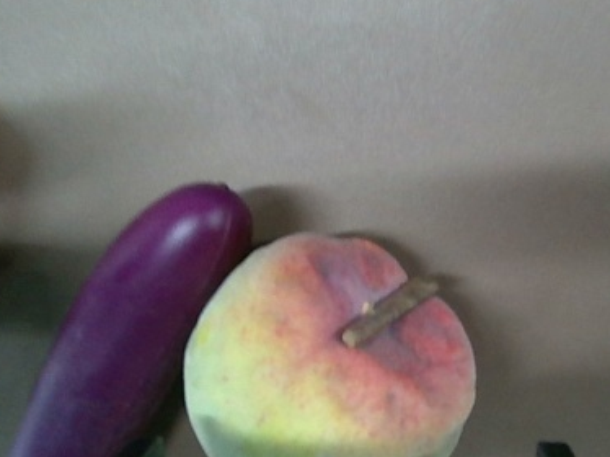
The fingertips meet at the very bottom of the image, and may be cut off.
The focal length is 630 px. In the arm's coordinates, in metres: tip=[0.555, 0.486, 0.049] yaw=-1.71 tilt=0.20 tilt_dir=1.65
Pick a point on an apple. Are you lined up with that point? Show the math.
Apple: pixel (330, 431)
Spot straight below the gripper: (355, 456)
Error right in the image ~ -0.001 m
Error up in the image ~ 0.016 m
Image right, in the arm's axes = (cos(yaw), sin(yaw)) = (cos(-1.71), sin(-1.71)) = (-0.139, -0.990)
Image up, in the arm's axes = (-sin(yaw), cos(yaw)) = (0.990, -0.139)
Move = error right * image right + error up * image up = -0.001 * (-0.139, -0.990) + 0.016 * (0.990, -0.139) = (0.016, -0.001) m
New position = tip + move = (0.555, 0.486) + (0.016, -0.001) = (0.571, 0.485) m
Length of the move = sqrt(0.016**2 + (-0.001)**2) = 0.016 m
Lined up (within 0.02 m)? 0.016 < 0.02, so yes
